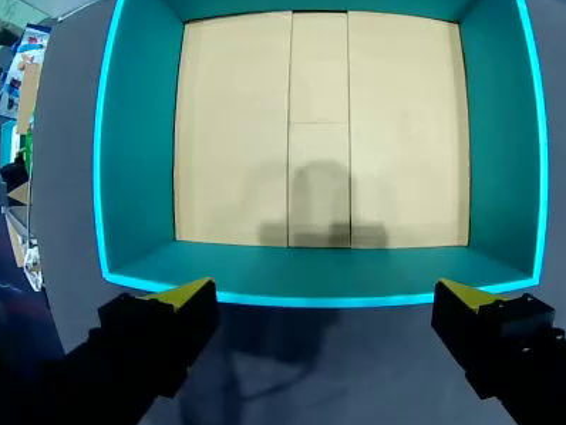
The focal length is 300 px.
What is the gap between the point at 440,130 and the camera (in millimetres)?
297

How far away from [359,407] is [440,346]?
15.0 centimetres

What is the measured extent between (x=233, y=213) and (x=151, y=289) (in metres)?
0.145

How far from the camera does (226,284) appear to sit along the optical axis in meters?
0.229

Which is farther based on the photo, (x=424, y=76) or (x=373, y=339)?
(x=373, y=339)

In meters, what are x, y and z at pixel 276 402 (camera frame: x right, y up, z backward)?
(-0.023, -0.283, -0.384)

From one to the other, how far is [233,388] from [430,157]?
1.363 feet

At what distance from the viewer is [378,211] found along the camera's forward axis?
31.9cm

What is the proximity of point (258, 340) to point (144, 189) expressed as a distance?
230 millimetres

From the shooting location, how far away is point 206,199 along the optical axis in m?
0.349

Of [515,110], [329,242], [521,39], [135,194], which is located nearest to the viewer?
[521,39]

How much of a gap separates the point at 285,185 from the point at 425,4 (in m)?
0.265

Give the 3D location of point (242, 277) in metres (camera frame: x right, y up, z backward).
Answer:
(-0.034, -0.054, -0.245)

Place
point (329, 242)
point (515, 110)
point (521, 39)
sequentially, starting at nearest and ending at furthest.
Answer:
point (521, 39), point (515, 110), point (329, 242)

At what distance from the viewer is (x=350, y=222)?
0.325 m

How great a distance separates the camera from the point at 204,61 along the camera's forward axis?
328 millimetres

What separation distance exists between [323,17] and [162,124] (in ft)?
0.738

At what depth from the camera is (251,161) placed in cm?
33.5

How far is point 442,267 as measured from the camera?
0.241m

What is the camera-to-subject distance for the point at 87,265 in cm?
40.1

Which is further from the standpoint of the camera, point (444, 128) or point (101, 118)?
point (444, 128)

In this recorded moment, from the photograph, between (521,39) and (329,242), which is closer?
(521,39)

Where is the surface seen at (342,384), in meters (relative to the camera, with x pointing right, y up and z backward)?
(0.070, -0.241, -0.364)
